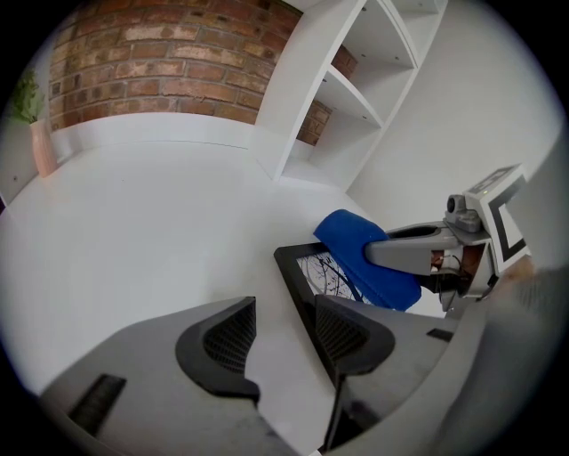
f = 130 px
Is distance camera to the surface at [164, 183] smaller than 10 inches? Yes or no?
Yes.
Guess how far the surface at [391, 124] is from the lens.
Maybe 48.8 centimetres.
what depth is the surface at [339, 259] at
It's about 16.0 centimetres away.
